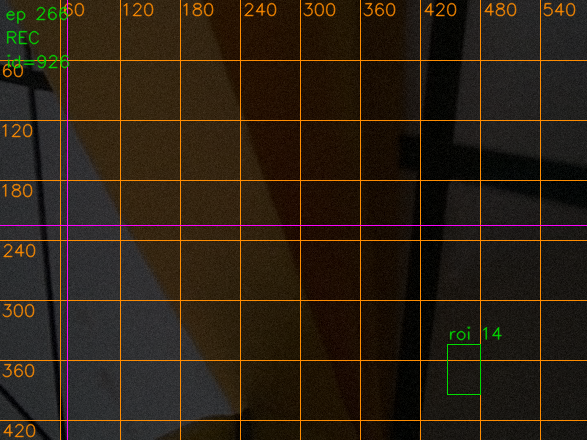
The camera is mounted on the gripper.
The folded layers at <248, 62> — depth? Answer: 68 millimetres
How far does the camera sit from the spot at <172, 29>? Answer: 69 millimetres
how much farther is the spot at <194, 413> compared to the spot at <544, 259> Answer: 51 millimetres
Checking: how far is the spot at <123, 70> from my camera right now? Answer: 77 millimetres
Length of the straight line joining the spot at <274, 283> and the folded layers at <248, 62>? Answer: 26 millimetres
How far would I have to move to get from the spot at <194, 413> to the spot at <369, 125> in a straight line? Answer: 70 millimetres
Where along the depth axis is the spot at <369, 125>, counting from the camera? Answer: 70 millimetres
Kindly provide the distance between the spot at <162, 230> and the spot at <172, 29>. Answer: 29 millimetres
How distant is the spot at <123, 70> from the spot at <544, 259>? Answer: 52 millimetres
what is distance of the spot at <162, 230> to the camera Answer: 87 millimetres
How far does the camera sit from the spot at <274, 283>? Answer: 78 millimetres
